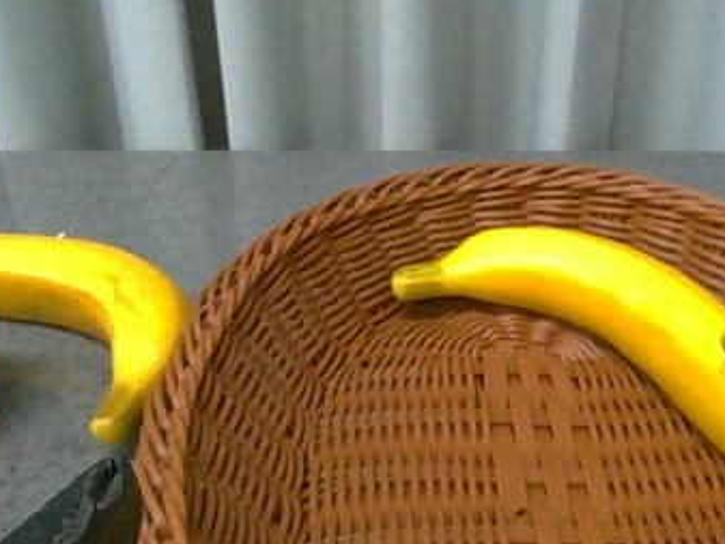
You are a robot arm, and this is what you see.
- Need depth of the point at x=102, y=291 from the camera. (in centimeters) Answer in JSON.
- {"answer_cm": 38.9}
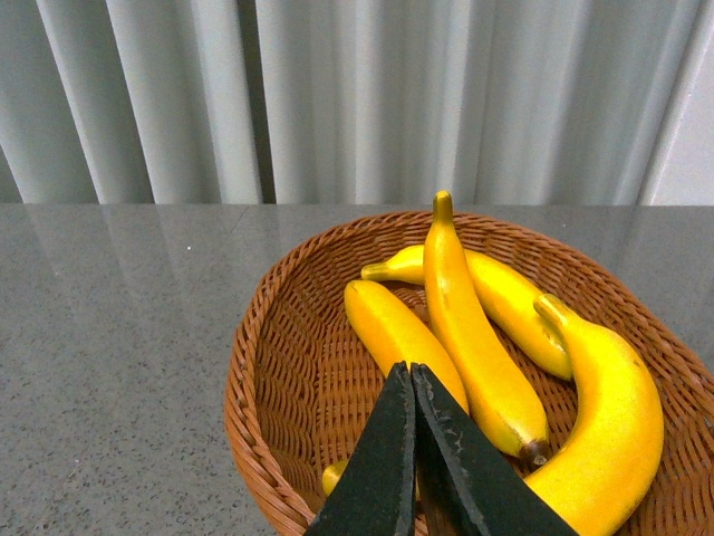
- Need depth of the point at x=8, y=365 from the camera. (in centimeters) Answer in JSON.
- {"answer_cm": 34.2}
